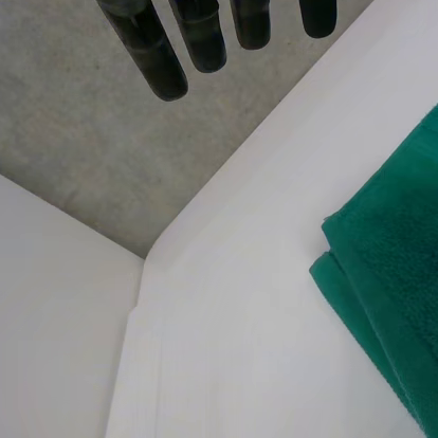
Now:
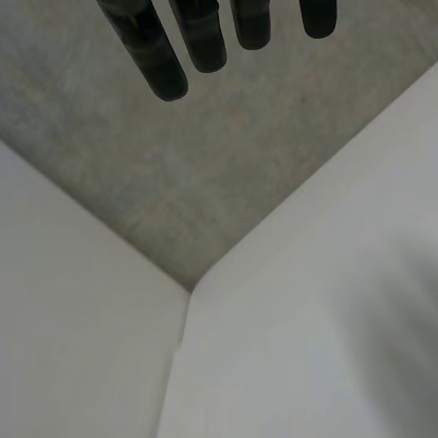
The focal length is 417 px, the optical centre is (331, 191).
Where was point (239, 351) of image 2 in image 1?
[191, 307]
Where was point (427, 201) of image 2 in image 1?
[370, 130]
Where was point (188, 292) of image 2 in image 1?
[142, 259]
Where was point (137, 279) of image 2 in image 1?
[81, 250]
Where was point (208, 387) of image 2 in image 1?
[162, 346]
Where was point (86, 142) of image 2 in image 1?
[1, 107]
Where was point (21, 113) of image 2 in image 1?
out of view
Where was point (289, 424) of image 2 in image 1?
[239, 369]
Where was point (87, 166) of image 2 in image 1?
[7, 134]
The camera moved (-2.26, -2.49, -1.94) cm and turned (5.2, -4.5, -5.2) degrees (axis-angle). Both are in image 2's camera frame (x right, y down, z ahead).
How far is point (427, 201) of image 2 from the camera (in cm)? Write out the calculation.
In image 1: (370, 130)
Lens distortion: small
With the camera's turn undone = (370, 130) rotated by (-5.2, 4.5, 5.2) degrees = (407, 173)
Disparity in y = 173 - 201 = -28 px
Pixels from centre = 173 - 191 = -18 px
Depth = (focal length * move down - pixels from centre * move ahead) / disparity = (417 * (-2.49) - (-18) * (-1.94)) / (-28) = (-1038.33 - 34.92) / (-28) = -1073.25 / (-28) = 38.3 cm
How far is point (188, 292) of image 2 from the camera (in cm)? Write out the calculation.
In image 1: (142, 259)
Lens distortion: small
With the camera's turn undone = (142, 259) rotated by (-5.2, 4.5, 5.2) degrees = (170, 280)
Disparity in x = 170 - 188 = -18 px
Pixels from centre = 170 - 331 = -161 px
Depth = (focal length * move right - pixels from centre * move ahead) / disparity = (417 * (-2.26) - (-161) * (-1.94)) / (-18) = (-942.42 - 312.34) / (-18) = -1254.76 / (-18) = 69.7 cm
